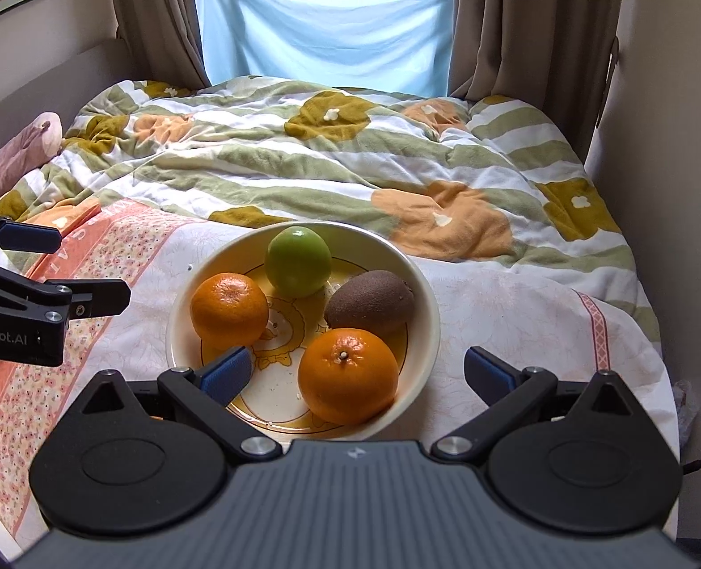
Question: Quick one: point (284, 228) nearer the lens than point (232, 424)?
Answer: Nope.

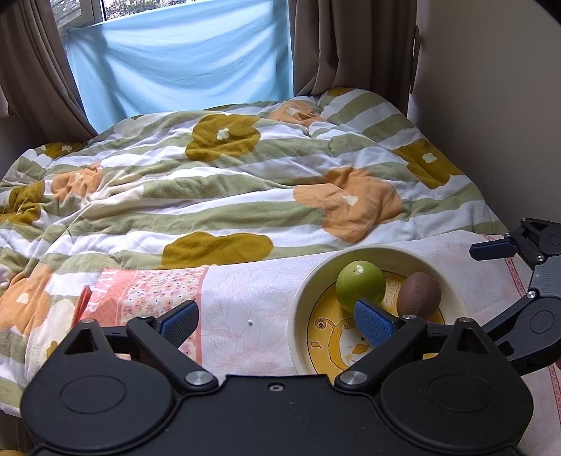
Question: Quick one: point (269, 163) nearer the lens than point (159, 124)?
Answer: Yep.

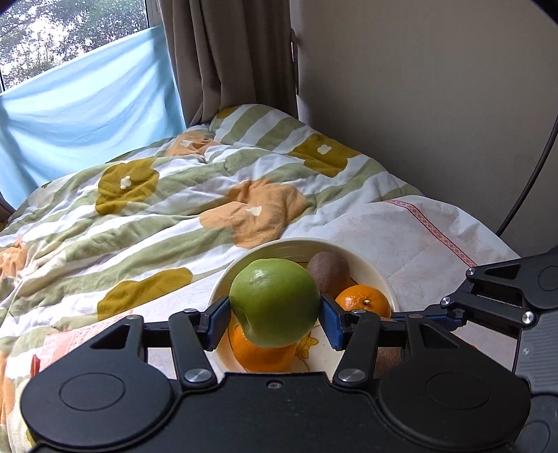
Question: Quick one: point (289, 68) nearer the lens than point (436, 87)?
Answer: Nope.

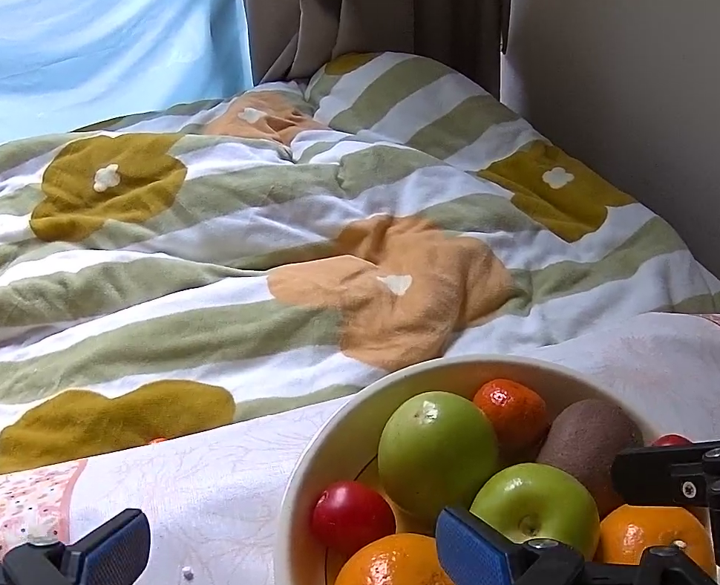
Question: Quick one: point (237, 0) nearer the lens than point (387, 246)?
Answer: Nope.

